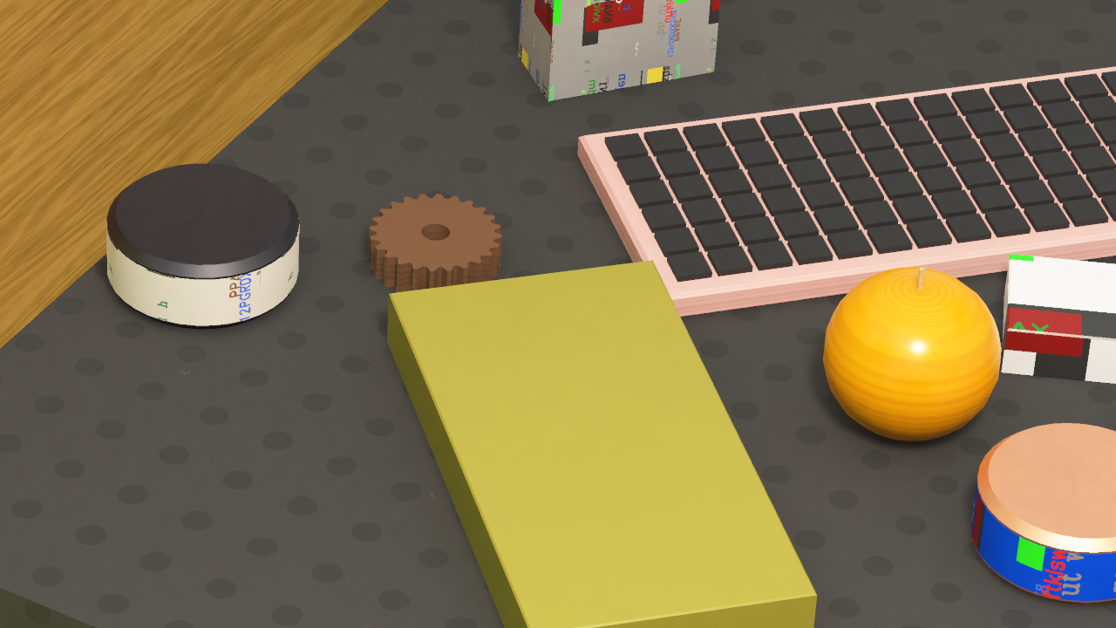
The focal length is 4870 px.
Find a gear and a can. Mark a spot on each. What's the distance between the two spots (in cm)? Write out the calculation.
Gear: at (433, 243), depth ≈ 217.5 cm
Can: at (202, 246), depth ≈ 213.3 cm
Difference in the image plane ≈ 10.0 cm
Depth difference = 217.5 - 213.3 = 4.2 cm
Straight-line distance = √(difference in the image plane² + depth difference²) = √(10.0² + 4.2²) = 10.8 cm
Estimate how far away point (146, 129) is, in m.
2.715
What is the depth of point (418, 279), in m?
2.163
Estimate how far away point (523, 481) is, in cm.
202.5
